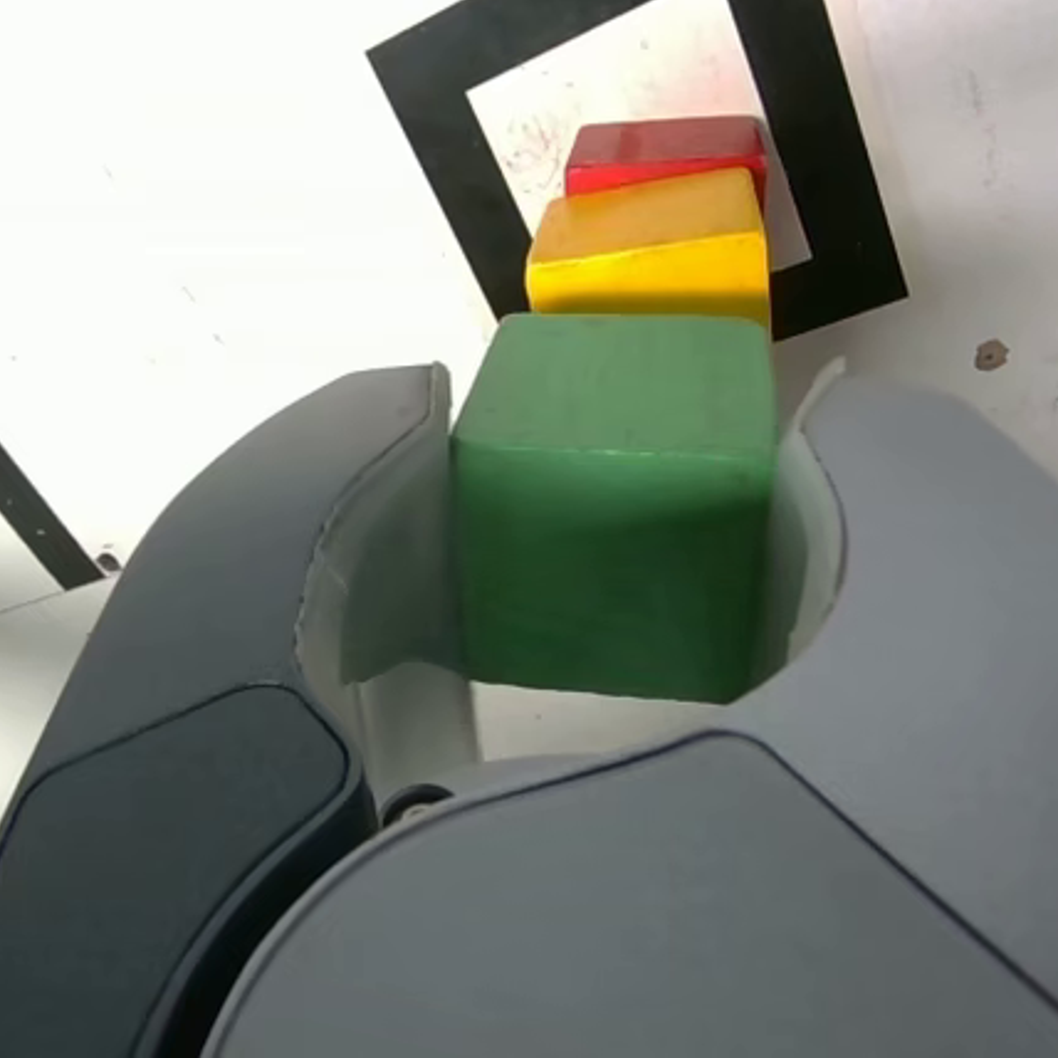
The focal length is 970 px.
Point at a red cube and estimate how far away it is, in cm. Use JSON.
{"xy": [666, 147], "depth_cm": 20.1}
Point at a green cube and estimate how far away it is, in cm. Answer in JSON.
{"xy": [614, 505], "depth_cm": 11.5}
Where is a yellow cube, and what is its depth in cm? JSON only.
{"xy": [653, 253], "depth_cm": 15.7}
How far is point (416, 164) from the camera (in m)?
0.241
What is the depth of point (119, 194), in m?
0.260
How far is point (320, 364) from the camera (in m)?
0.276
